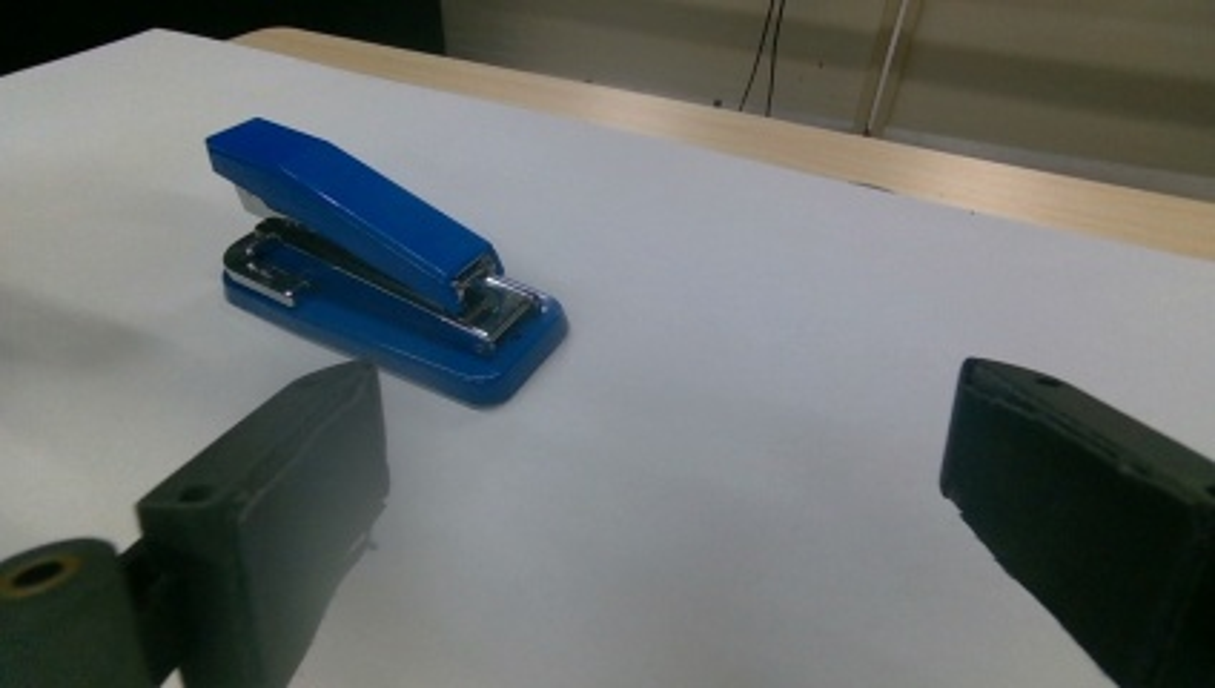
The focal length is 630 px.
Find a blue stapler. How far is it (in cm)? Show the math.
Pixel: (356, 268)
Edges: (335, 347), (406, 190)
Apparent size = √((406 − 335)² + (347 − 190)²) = 172 px
Actual size ≈ 5.8 cm
Depth = focal length × actual size ÷ apparent size = 630 × 5.8 ÷ 172 = 21.2 cm
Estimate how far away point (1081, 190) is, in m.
0.330
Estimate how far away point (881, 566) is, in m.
0.155
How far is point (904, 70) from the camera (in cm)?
122.6
